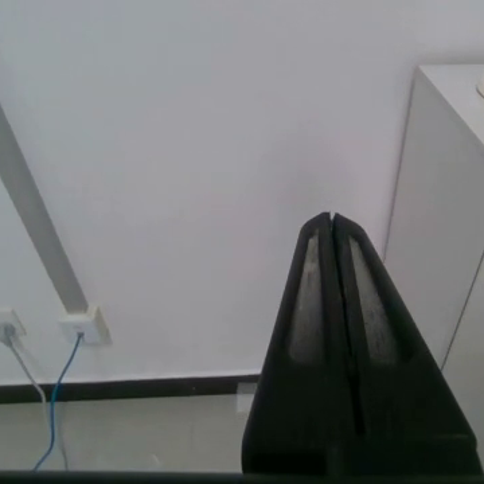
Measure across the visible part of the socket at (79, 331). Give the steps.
Actual span: about 6.9 cm
Edges: (65, 337), (104, 323)
Apparent span = sqrt((104 - 65)^2 + (337 - 323)^2) = 41 px
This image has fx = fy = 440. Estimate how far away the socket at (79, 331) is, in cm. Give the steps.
Distance = focal length * actual span / apparent span = 440 * 6.9 / 41 = 74.0 cm
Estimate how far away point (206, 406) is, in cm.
82.8
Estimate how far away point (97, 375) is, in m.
0.791
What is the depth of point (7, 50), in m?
0.454
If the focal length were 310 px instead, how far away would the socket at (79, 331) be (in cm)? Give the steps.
Distance = focal length * actual span / apparent span = 310 * 6.9 / 41 = 52.2 cm
